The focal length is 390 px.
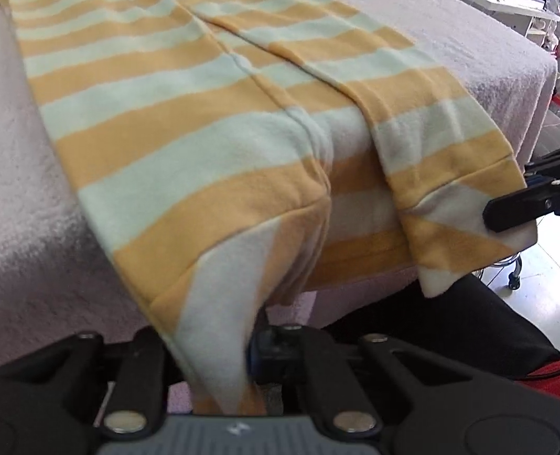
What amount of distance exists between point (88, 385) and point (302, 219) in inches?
3.04

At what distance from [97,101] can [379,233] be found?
15.0 cm

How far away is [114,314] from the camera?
143mm

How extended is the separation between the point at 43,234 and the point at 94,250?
0.019m

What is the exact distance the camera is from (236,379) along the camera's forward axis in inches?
3.75

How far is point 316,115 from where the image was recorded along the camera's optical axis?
0.545ft

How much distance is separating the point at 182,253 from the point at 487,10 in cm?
68.9

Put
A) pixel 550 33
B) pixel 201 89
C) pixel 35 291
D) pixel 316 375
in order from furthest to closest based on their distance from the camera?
1. pixel 550 33
2. pixel 201 89
3. pixel 35 291
4. pixel 316 375

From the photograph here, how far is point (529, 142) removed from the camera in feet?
1.344

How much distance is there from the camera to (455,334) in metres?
0.304

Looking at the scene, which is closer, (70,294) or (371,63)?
(70,294)

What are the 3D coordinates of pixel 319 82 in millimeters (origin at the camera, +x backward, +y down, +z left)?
(-185, -72, -21)

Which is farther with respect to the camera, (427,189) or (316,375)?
(427,189)

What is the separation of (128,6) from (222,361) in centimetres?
24.0

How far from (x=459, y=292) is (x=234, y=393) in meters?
0.296

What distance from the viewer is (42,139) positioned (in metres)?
0.135

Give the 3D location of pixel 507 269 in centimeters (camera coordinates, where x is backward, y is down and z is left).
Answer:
(-105.5, 13.3, -70.5)

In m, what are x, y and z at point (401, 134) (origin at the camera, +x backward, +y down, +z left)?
(-0.183, -0.045, -0.060)

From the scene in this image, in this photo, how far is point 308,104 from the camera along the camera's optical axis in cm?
16.9

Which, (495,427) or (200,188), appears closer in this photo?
(495,427)

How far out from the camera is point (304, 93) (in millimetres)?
174

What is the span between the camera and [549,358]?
0.272 m

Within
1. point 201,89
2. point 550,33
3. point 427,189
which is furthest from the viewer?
point 550,33
